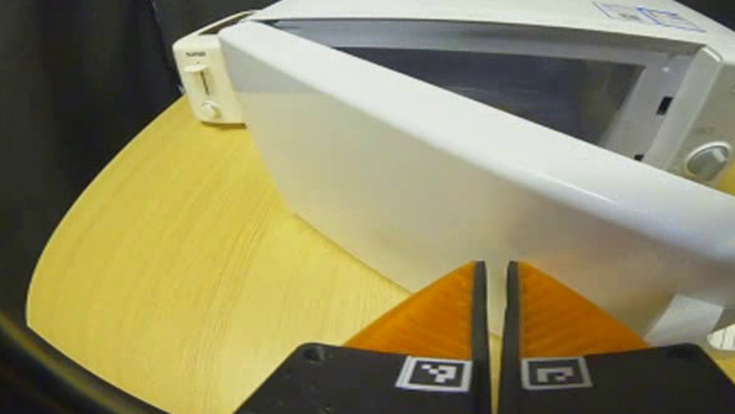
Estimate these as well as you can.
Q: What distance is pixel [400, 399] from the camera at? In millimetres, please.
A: 75 millimetres
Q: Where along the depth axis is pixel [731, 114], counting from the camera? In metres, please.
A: 0.184 metres
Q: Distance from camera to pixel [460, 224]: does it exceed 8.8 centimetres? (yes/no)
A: yes
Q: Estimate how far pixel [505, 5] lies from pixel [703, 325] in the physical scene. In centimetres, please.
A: 25.4 centimetres
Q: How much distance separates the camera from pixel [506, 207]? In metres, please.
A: 0.140 metres
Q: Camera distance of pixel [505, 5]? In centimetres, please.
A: 22.9 centimetres
